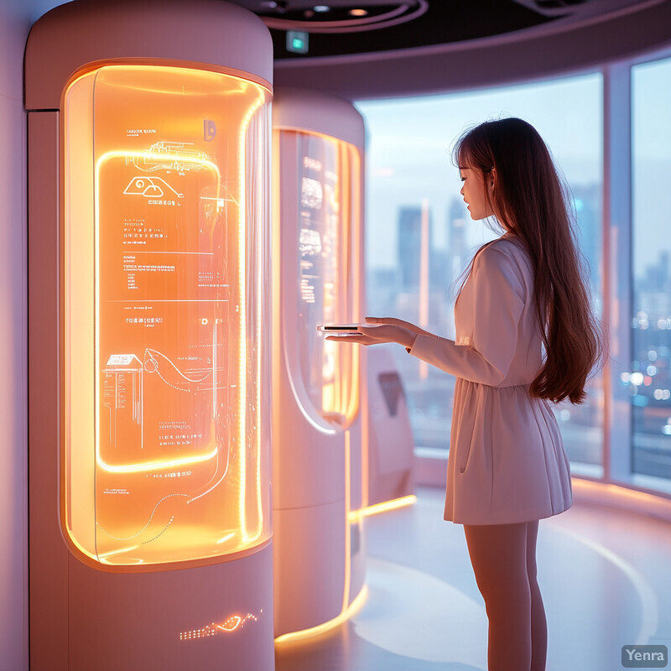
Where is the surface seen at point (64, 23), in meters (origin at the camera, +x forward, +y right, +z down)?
(2.07, -0.75, -0.86)

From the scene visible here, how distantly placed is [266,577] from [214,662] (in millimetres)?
280

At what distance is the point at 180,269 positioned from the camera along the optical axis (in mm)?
2105

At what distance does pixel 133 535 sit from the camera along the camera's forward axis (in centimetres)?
215

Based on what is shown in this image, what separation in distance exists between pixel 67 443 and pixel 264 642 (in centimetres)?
85

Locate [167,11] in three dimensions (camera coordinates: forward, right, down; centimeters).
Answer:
(207, -46, -89)

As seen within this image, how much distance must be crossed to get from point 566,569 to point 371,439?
5.18 ft

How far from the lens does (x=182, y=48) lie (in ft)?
6.79

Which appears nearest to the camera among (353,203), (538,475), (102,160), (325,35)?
(538,475)

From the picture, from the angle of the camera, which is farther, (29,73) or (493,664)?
(29,73)

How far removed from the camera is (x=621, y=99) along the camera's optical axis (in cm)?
510

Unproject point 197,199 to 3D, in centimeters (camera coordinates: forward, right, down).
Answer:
(212, -39, -39)

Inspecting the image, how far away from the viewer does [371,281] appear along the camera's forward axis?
636cm

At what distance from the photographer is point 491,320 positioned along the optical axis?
1.69 m

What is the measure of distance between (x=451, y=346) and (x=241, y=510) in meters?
0.92

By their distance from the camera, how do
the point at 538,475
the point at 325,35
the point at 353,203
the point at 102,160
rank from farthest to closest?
the point at 325,35 > the point at 353,203 > the point at 102,160 > the point at 538,475

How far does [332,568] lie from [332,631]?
0.77ft

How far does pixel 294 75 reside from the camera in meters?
5.72

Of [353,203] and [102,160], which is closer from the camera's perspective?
[102,160]

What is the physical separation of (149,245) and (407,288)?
435cm

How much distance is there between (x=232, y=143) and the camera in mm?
2178

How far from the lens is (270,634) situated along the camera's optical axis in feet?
7.65

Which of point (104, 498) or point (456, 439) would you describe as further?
point (104, 498)
